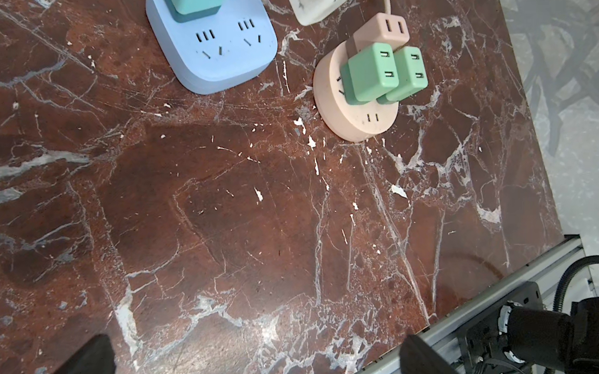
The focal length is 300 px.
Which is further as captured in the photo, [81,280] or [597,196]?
[597,196]

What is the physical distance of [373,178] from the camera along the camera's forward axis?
37.0 cm

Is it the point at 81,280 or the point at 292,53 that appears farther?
the point at 292,53

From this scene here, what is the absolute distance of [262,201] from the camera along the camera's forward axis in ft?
0.931

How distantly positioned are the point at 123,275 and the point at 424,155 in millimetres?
380

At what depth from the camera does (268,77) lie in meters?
0.307

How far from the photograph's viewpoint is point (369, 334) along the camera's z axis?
1.093ft

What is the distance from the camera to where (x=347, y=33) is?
382mm

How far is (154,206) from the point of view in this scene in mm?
228

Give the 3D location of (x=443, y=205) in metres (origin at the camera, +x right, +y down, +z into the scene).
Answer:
(0.187, 0.022, 0.436)

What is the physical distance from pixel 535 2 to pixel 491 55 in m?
0.170

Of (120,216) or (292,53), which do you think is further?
(292,53)

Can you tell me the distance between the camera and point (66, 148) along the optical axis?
20.0 centimetres

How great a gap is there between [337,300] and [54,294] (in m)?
0.241

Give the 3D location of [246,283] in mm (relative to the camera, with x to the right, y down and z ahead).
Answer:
(-48, 78, 263)

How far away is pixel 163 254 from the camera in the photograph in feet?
0.747

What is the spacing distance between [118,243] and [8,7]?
0.176 m

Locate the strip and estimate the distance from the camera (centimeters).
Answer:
(218, 51), 24.5 centimeters
